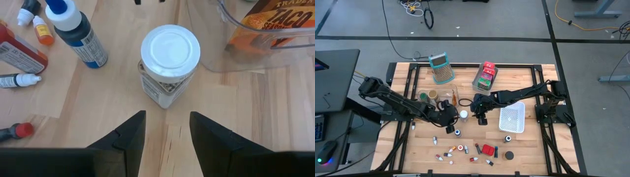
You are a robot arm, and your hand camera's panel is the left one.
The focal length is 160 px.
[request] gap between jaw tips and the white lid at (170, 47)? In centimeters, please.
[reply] It measures 5.2cm.
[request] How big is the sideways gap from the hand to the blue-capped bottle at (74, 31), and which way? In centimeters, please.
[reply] 9.2cm left to line up with the blue-capped bottle at (74, 31).
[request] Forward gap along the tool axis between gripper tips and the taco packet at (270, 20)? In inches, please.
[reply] 3.0in.
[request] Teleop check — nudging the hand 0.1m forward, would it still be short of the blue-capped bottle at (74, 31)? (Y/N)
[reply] N
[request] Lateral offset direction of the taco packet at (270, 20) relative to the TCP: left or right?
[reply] Right, that's it.
